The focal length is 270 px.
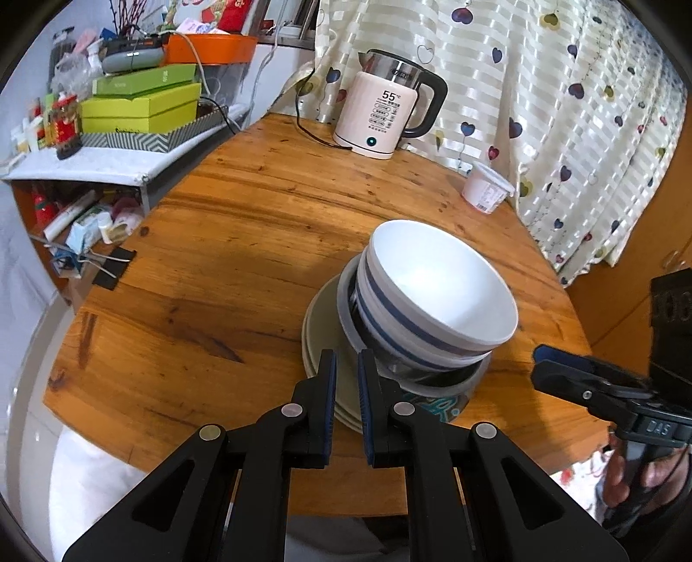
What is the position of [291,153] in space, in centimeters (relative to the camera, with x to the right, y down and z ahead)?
(-9.3, -24.2, 42.2)

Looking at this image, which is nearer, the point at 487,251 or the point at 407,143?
the point at 487,251

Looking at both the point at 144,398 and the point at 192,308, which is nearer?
the point at 144,398

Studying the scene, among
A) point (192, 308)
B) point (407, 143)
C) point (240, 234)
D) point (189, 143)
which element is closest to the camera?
point (192, 308)

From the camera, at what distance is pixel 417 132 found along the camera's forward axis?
1.719 feet

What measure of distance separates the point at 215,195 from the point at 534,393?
1.540 ft

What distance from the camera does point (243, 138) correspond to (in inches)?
16.60

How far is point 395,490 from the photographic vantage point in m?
0.152

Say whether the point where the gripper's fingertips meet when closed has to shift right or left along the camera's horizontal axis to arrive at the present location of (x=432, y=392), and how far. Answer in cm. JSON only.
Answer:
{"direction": "right", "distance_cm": 5.4}

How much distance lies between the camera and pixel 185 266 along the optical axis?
21.8 cm

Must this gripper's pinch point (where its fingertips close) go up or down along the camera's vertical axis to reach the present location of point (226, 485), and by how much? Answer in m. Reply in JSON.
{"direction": "down", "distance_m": 0.022}

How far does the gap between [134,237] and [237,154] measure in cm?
23.3

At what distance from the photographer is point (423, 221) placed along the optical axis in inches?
15.70

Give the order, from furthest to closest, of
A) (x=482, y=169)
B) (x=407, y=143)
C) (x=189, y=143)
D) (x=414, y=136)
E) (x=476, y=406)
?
(x=407, y=143) > (x=414, y=136) > (x=482, y=169) > (x=189, y=143) > (x=476, y=406)

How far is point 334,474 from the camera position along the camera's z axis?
15.1cm

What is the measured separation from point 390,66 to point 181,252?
19.34 inches

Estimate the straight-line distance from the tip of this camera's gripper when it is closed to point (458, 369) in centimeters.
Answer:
8.2

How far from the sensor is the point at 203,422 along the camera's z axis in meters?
0.146

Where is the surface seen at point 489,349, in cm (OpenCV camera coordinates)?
(7.9, 3.2, 12.5)

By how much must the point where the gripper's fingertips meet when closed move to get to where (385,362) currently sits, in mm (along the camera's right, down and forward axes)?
(25, 9, 22)

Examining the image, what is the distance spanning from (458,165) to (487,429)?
0.842 metres

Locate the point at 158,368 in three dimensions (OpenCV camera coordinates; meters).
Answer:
(-0.138, 0.059, 0.157)

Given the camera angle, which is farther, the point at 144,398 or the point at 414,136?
the point at 414,136

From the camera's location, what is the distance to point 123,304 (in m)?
0.173

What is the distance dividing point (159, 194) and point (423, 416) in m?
0.506

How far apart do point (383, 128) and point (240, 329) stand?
481 millimetres

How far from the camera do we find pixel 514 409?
0.735 feet
